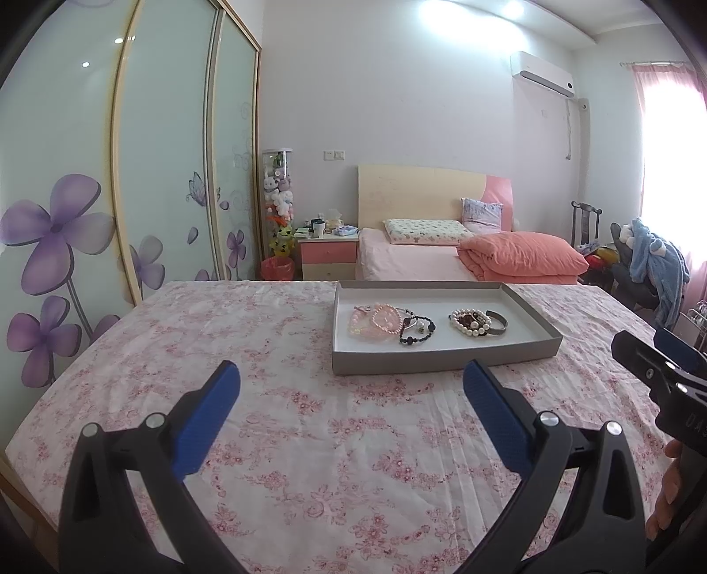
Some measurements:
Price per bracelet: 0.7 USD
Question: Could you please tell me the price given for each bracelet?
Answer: 0.7 USD

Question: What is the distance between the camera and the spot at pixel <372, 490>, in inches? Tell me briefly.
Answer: Along the camera's viewing axis, the spot at pixel <372, 490> is 6.7 inches out.

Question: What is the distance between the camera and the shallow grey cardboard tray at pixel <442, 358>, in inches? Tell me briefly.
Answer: The shallow grey cardboard tray at pixel <442, 358> sits 11.4 inches from the camera.

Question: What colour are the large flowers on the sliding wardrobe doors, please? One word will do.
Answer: Purple

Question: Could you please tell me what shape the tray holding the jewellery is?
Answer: The tray is rectangular.

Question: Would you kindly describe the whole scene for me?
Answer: The photo shows a bedroom with a table in front, covered by a floral cloth and holding a tray of bracelets. Behind it are a bed, a bedside cabinet and a chair piled with clothes, with sliding wardrobe doors on the left and a bright window on the right. Dark gripper jaws with blue pads reach in from the bottom of the view.

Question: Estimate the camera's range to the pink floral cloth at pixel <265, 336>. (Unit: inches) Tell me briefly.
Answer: The pink floral cloth at pixel <265, 336> is at a depth of 14.6 inches.

